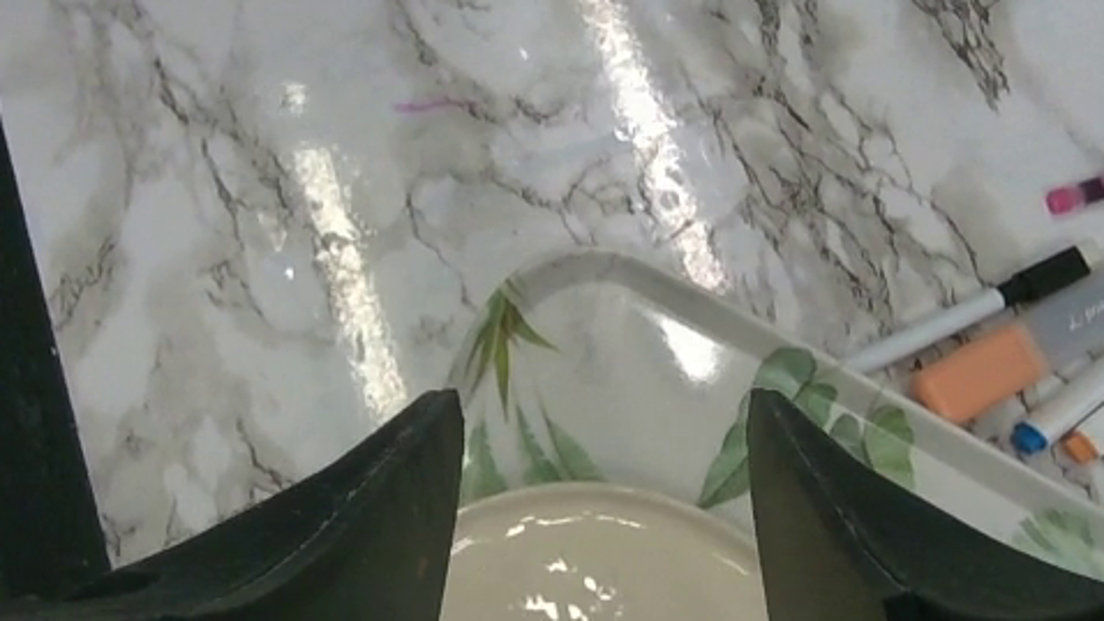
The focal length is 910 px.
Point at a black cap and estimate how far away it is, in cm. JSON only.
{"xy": [1052, 275], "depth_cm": 33.2}
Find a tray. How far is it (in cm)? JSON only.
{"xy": [599, 370], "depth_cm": 33.8}
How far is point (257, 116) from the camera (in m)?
0.359
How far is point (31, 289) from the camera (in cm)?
35.1
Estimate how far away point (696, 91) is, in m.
0.357
